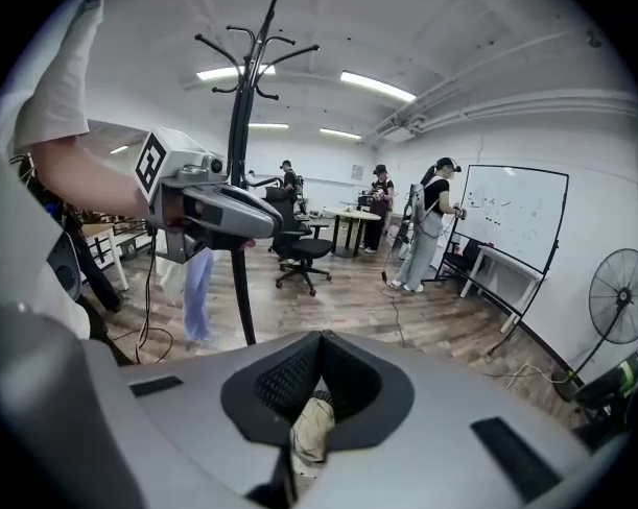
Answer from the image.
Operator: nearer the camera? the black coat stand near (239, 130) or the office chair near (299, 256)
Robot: the black coat stand
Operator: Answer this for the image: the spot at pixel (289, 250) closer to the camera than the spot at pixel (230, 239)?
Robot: no
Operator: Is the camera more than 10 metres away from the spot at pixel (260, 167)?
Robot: no
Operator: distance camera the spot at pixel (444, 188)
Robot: roughly 1.23 metres
